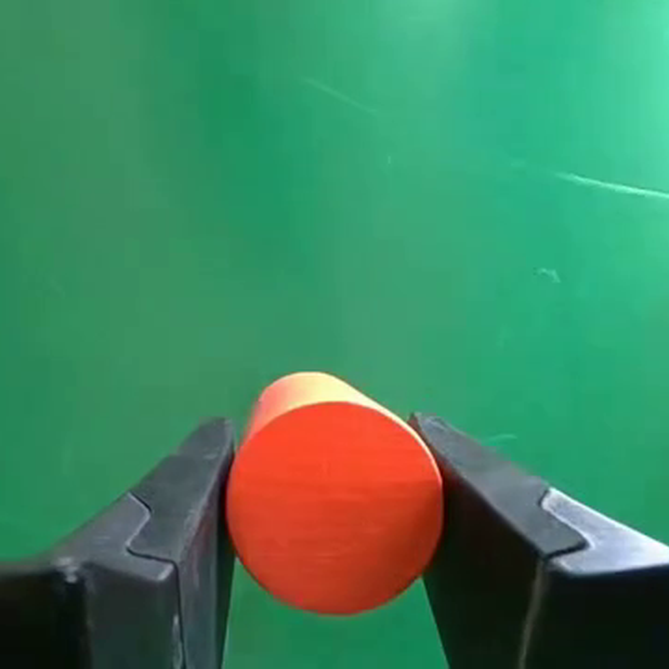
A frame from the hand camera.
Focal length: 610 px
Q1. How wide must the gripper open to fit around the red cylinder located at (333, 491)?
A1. 3.1 cm

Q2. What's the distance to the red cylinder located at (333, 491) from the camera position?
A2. 7.9 cm

